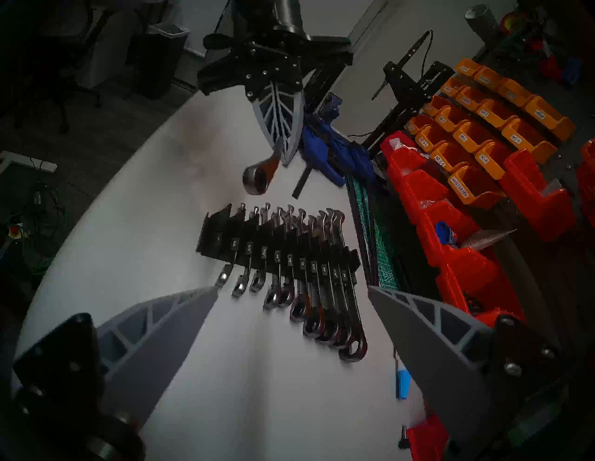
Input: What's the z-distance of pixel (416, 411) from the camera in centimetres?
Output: Approximately 26.9 cm
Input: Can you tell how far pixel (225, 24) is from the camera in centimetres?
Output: Approximately 165.2 cm
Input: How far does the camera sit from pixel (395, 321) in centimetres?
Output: Approximately 8.6 cm
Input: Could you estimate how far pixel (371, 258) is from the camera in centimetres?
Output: Approximately 41.9 cm
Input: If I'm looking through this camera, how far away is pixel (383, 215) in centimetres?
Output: Approximately 57.6 cm
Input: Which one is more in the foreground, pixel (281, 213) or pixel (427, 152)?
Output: Pixel (281, 213)
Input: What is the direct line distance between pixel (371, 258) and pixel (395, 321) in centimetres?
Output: Approximately 35.0 cm
